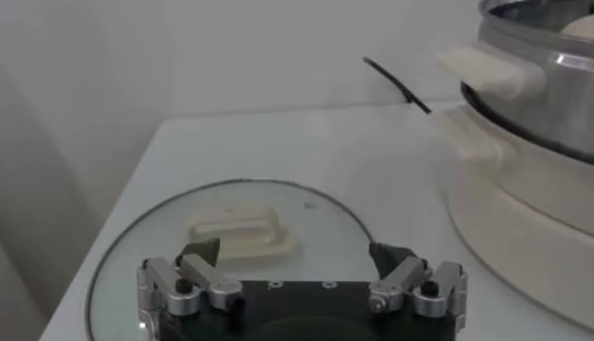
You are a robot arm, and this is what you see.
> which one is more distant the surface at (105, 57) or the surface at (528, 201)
The surface at (105, 57)
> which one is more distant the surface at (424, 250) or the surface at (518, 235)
The surface at (424, 250)
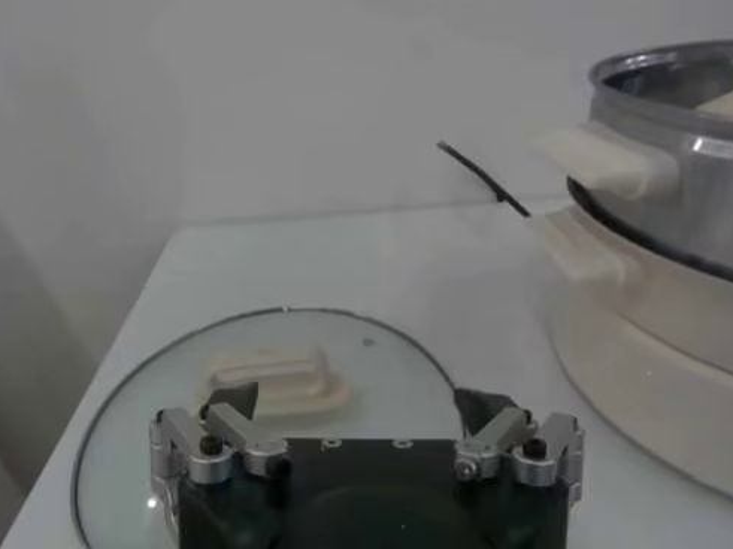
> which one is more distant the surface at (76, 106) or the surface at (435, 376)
The surface at (76, 106)
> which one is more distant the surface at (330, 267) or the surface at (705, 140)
The surface at (330, 267)
